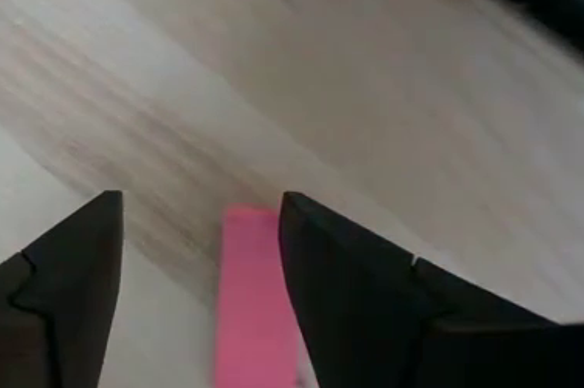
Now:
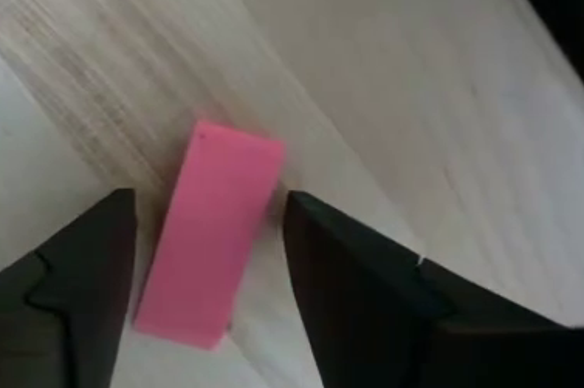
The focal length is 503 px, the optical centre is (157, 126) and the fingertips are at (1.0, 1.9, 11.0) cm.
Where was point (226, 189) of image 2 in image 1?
[264, 261]
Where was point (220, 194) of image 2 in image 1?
[259, 265]
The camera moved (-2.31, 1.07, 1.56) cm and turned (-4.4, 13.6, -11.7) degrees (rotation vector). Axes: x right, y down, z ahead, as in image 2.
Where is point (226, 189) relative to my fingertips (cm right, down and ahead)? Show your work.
Same point in image 1: (264, 261)
Lens distortion: small
Corrected for the turn = (264, 261) rotated by (4.4, -13.6, 11.7) degrees = (118, 225)
Disparity in x = 118 - 226 = -108 px
Pixels from centre = 118 - 157 = -39 px
Depth = (focal length * move right - pixels from centre * move ahead) / disparity = (503 * (-2.31) - (-39) * 1.56) / (-108) = (-1161.93 - (-60.84)) / (-108) = -1101.09 / (-108) = 10.2 cm
Right of the camera = (x - centre x) * depth / focal length = (226 - 157) * 10.2 / 503 = 1.4 cm
Down from the camera = (y - centre y) * depth / focal length = (189 - 126) * 10.2 / 503 = 1.3 cm
Offset = (right, down, depth) - fingertips = (1.4, 1.3, 10.2) - (1.0, 1.9, 11.0) = (0.4, -0.6, -0.8) cm
Between the fingers? yes
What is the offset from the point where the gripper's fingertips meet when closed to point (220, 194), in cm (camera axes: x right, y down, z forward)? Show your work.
Same point in image 1: (259, 265)
Lens distortion: small
Corrected for the turn = (259, 265) rotated by (4.4, -13.6, 11.7) degrees = (113, 228)
Disparity in x = 113 - 220 = -107 px
Pixels from centre = 113 - 157 = -44 px
Depth = (focal length * move right - pixels from centre * move ahead) / disparity = (503 * (-2.31) - (-44) * 1.56) / (-107) = (-1161.93 - (-68.64)) / (-107) = -1093.29 / (-107) = 10.2 cm
Right of the camera = (x - centre x) * depth / focal length = (220 - 157) * 10.2 / 503 = 1.3 cm
Down from the camera = (y - centre y) * depth / focal length = (194 - 126) * 10.2 / 503 = 1.4 cm
Offset = (right, down, depth) - fingertips = (1.3, 1.4, 10.2) - (1.0, 1.9, 11.0) = (0.3, -0.5, -0.8) cm
Between the fingers? yes
